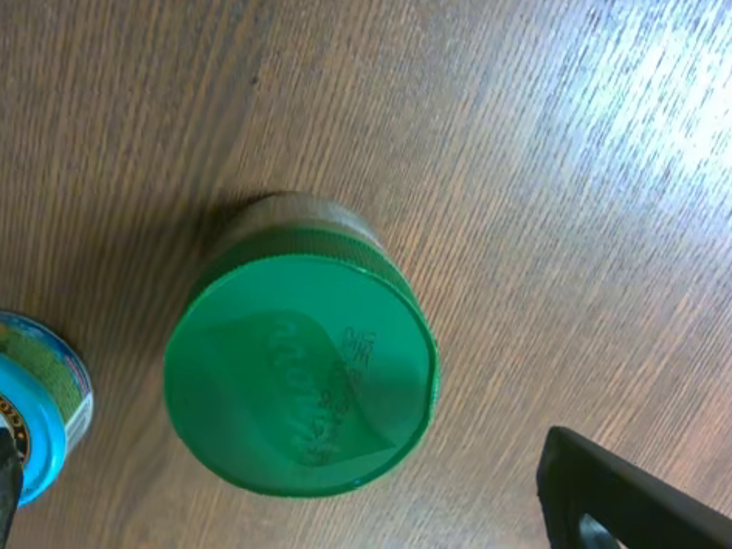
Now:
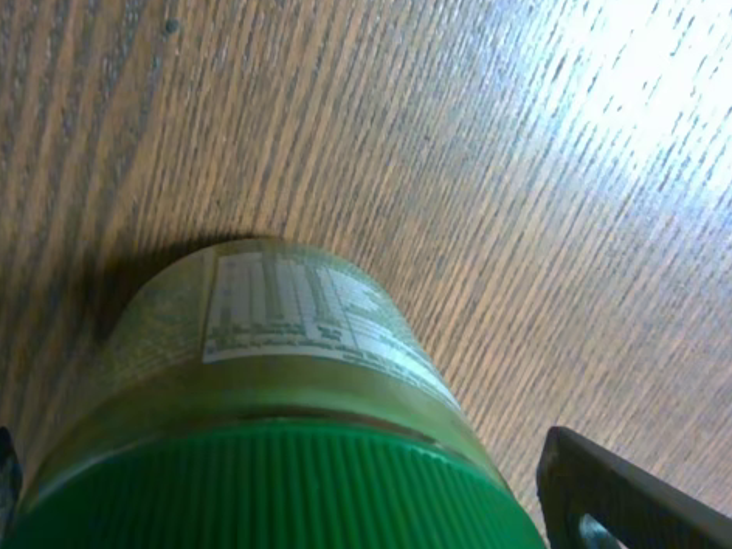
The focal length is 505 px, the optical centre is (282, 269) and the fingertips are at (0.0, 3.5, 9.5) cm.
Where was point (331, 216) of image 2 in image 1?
[338, 183]
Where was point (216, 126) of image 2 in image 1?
[276, 132]
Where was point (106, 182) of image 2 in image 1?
[215, 162]
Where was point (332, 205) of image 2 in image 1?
[339, 177]
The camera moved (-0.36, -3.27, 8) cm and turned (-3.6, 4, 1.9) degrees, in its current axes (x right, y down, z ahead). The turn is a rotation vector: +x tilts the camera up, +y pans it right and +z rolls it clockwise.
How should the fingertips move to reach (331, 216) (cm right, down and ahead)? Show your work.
Match in image 1: (338, 183)
Lens distortion: small
Without the rotation = (338, 183) rotated by (3.6, -4, -1.9) degrees = (300, 149)
Parallax in y = 149 - 216 = -67 px
Pixels from centre = 149 - 269 = -120 px
Depth = (focal length * move down - pixels from centre * move ahead) / parallax = (505 * (-3.27) - (-120) * 8) / (-67) = (-1651.35 - (-960)) / (-67) = -691.35 / (-67) = 10.3 cm
Right of the camera = (x - centre x) * depth / focal length = (331 - 282) * 10.3 / 505 = 1.0 cm
Down from the camera = (y - centre y) * depth / focal length = (216 - 269) * 10.3 / 505 = -1.1 cm
From the fingertips = (right, down, depth) - fingertips = (1.0, -1.1, 10.3) - (0.0, 3.5, 9.5) = (1.0, -4.6, 0.8) cm
Between the fingers? no
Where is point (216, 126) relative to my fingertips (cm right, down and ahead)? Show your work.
Match in image 1: (276, 132)
Lens distortion: small
Without the rotation = (276, 132) rotated by (3.6, -4, -1.9) degrees = (235, 98)
Parallax in y = 98 - 126 = -28 px
Pixels from centre = 98 - 269 = -171 px
Depth = (focal length * move down - pixels from centre * move ahead) / parallax = (505 * (-3.27) - (-171) * 8) / (-28) = (-1651.35 - (-1368)) / (-28) = -283.35 / (-28) = 10.1 cm
Right of the camera = (x - centre x) * depth / focal length = (216 - 282) * 10.1 / 505 = -1.3 cm
Down from the camera = (y - centre y) * depth / focal length = (126 - 269) * 10.1 / 505 = -2.9 cm
From the fingertips = (right, down, depth) - fingertips = (-1.3, -2.9, 10.1) - (0.0, 3.5, 9.5) = (-1.3, -6.4, 0.6) cm
Between the fingers? no
